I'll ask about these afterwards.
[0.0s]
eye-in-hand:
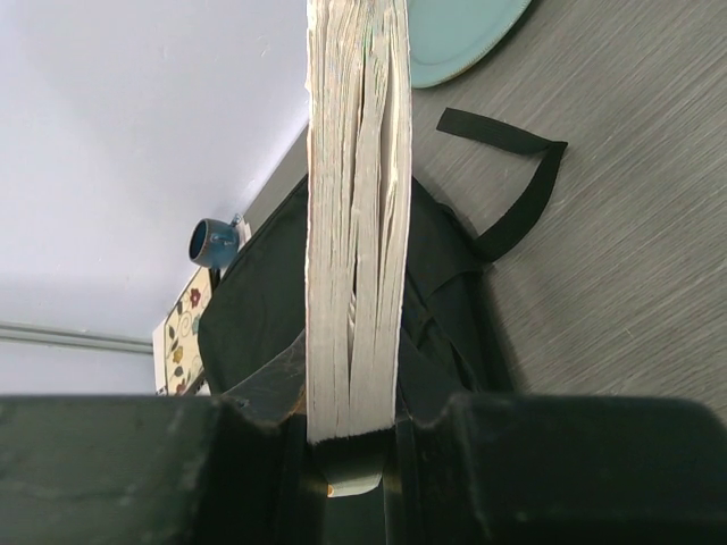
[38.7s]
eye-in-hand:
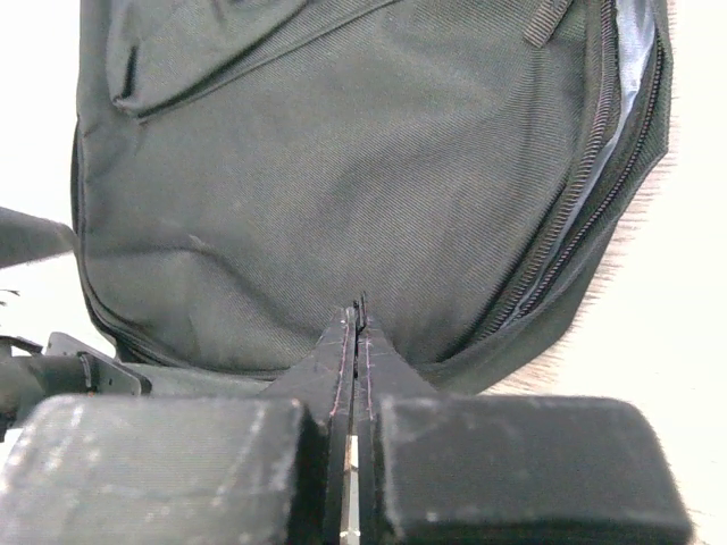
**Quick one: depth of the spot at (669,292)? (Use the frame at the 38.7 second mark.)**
about 17.4 centimetres

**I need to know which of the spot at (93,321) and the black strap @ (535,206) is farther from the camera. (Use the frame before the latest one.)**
the spot at (93,321)

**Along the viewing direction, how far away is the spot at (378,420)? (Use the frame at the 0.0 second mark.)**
about 9.1 centimetres

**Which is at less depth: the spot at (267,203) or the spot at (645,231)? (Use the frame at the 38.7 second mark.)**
the spot at (645,231)

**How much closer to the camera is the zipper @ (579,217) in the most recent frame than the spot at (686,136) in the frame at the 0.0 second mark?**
11.1 centimetres

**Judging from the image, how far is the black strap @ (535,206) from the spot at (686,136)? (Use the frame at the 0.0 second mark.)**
about 10.7 centimetres

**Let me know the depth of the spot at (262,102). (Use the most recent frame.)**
about 28.0 centimetres

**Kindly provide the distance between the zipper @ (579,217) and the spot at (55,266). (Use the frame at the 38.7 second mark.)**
about 56.5 centimetres

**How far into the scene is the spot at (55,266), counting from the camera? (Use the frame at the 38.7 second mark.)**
about 51.8 centimetres

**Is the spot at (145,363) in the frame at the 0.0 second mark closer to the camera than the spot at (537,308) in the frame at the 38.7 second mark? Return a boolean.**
false

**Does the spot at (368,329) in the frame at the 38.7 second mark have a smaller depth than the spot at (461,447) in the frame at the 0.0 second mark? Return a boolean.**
false

